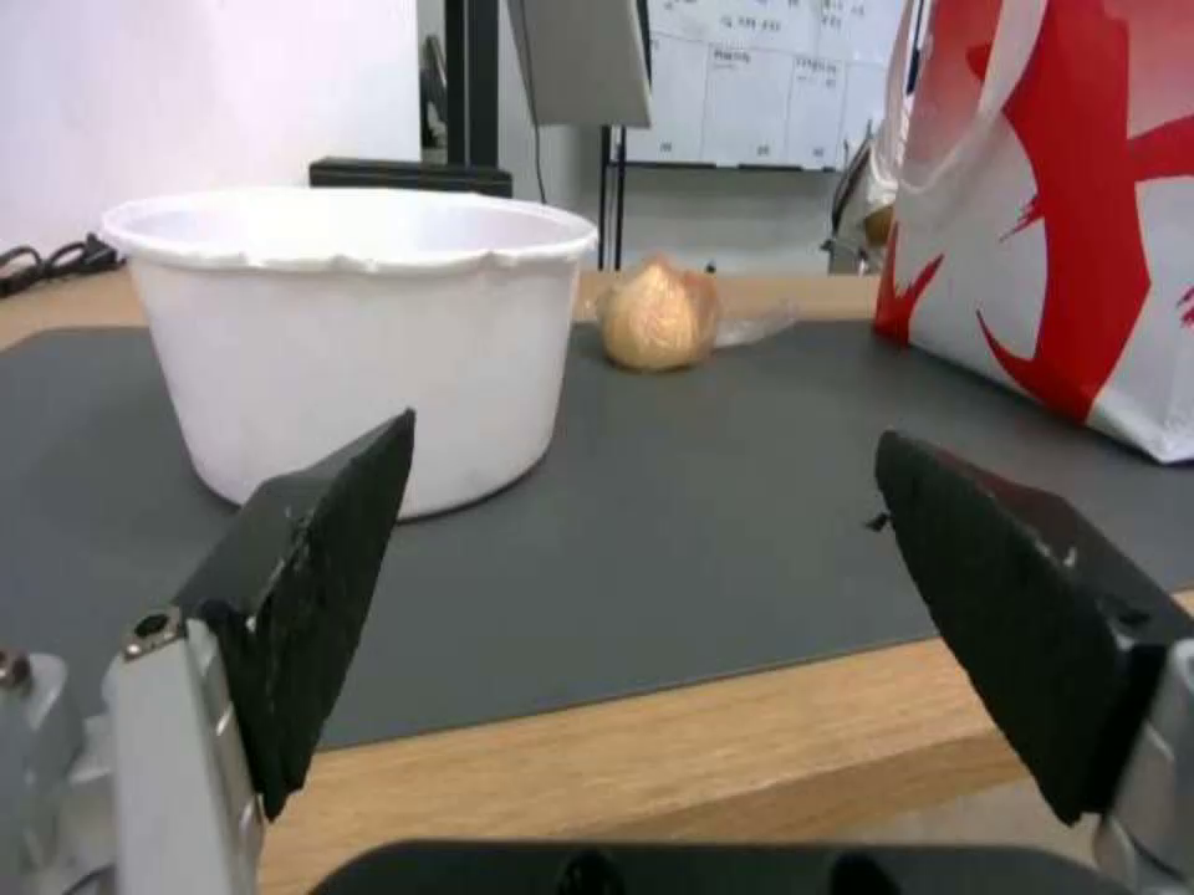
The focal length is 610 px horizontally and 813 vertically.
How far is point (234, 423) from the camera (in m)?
0.24
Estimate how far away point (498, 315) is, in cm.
25.2
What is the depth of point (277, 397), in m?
0.23
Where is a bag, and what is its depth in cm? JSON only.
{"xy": [1039, 269], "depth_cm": 41.1}
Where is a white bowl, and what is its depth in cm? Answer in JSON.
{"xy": [312, 312], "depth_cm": 22.0}
